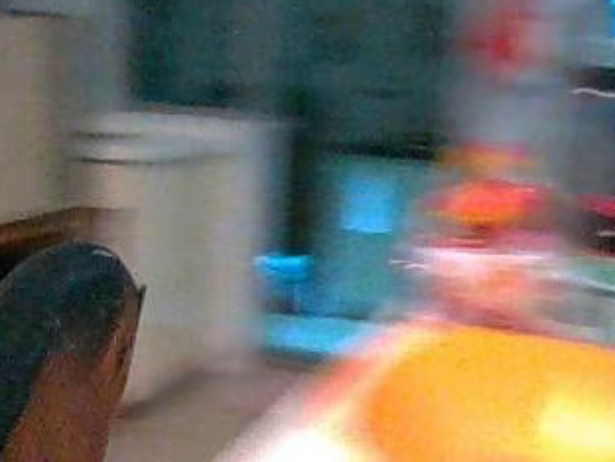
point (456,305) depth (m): 0.549
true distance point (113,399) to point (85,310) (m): 0.014
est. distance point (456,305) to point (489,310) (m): 0.023
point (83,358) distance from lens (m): 0.079
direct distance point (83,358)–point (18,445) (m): 0.016
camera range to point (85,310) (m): 0.082
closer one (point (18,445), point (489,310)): point (18,445)
